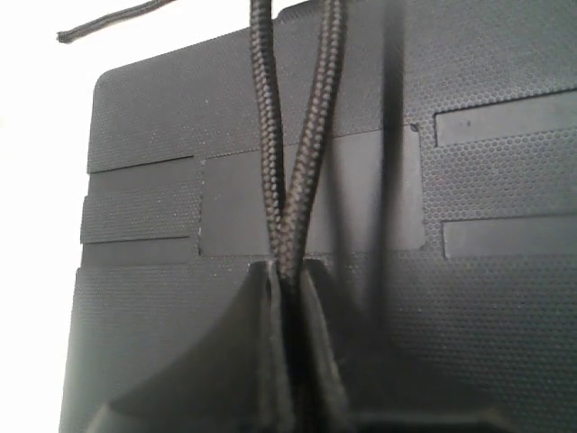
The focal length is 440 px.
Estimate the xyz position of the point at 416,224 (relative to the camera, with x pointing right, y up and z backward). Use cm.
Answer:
(4.4, -0.9, -15.1)

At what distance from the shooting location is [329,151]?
0.173m

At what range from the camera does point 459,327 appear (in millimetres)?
138

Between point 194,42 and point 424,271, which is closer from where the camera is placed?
point 424,271

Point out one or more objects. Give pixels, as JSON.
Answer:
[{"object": "cord", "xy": [311, 135]}]

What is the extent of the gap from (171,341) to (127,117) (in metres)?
0.117

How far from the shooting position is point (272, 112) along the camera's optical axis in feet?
0.414

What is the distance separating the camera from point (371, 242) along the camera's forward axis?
0.157 m

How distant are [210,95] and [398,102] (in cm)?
9.1

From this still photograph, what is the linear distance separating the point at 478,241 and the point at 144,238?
147mm

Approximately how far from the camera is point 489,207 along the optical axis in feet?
0.460

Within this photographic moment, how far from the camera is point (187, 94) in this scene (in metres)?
0.216

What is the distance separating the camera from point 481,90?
5.82 inches

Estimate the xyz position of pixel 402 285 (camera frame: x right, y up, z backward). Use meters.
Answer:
(0.039, -0.030, -0.149)

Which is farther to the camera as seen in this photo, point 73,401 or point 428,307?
point 73,401

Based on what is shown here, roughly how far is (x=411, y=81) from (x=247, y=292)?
10.3 centimetres

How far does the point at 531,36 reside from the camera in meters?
0.143

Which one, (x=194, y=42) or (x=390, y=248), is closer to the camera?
(x=390, y=248)
